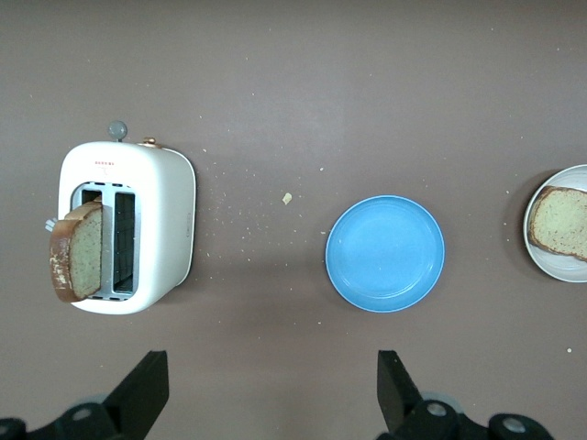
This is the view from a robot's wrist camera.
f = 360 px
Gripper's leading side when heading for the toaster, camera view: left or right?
left

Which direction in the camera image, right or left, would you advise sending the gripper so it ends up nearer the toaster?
left

